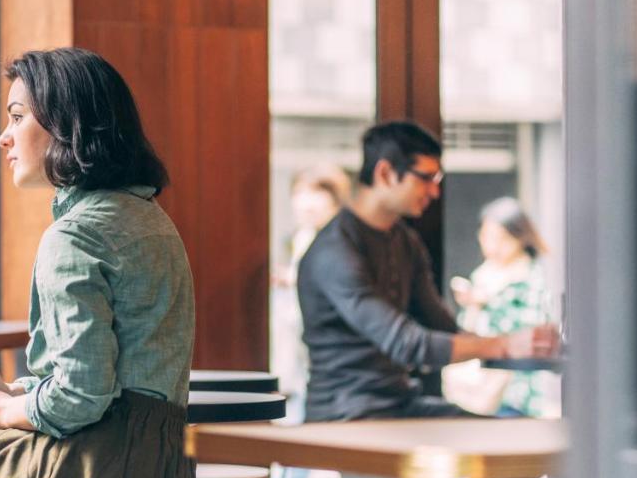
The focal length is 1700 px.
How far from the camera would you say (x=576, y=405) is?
1823 mm

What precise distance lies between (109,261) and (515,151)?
4.12m

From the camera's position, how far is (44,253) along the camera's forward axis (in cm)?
277

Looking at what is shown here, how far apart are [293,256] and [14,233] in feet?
4.50

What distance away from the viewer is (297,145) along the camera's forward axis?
5.75 meters

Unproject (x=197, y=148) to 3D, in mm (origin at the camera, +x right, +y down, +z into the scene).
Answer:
(-358, -268, 5027)

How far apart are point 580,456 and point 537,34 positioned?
472cm

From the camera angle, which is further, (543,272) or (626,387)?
(543,272)

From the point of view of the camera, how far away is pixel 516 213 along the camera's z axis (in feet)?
20.4

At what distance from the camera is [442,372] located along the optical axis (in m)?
5.70

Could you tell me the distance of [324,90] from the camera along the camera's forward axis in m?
5.72

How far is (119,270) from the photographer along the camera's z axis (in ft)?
9.07

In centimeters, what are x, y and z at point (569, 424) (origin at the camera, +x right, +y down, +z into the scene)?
(27, 20, 184)

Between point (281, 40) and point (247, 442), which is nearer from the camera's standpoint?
point (247, 442)

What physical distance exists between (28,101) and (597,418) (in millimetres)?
1450

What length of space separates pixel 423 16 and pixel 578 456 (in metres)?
3.83

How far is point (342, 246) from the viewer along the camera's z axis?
14.5 ft

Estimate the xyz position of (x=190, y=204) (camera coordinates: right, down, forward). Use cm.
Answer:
(-38, -10, 502)

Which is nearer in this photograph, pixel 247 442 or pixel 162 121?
pixel 247 442

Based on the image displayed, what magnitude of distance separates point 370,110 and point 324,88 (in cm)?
20

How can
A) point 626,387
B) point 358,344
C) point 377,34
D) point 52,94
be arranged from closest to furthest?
point 626,387
point 52,94
point 358,344
point 377,34

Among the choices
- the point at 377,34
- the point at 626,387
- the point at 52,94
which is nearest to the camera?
the point at 626,387

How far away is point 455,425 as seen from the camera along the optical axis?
3.54 m
